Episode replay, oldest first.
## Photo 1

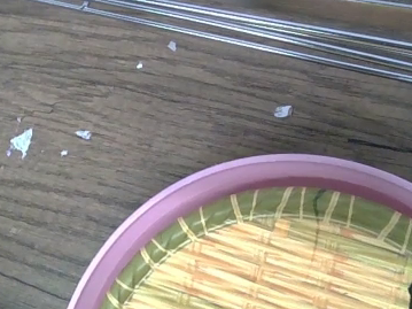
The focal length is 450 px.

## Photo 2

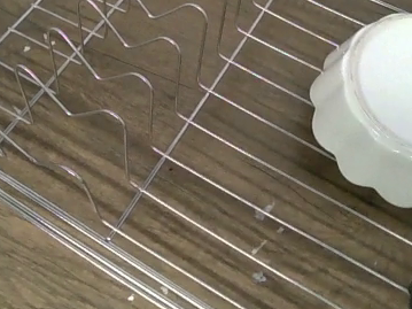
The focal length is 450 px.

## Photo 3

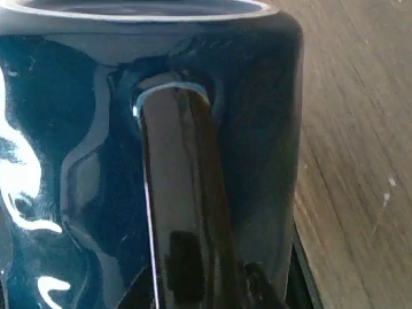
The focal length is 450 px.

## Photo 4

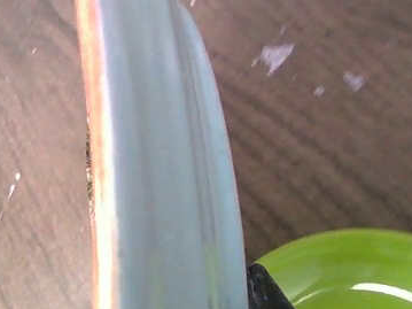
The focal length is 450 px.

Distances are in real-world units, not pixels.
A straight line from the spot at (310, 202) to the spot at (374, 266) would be 1.6 inches long.
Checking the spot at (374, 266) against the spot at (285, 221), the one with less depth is the spot at (374, 266).
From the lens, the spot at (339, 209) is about 7.9 inches away.
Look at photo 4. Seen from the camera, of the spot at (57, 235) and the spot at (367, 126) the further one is the spot at (57, 235).
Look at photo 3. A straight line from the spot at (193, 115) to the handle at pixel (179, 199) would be 0.6 inches long.
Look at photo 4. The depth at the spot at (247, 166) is 8.8 inches.
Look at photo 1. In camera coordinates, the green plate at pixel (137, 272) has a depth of 7.7 inches.
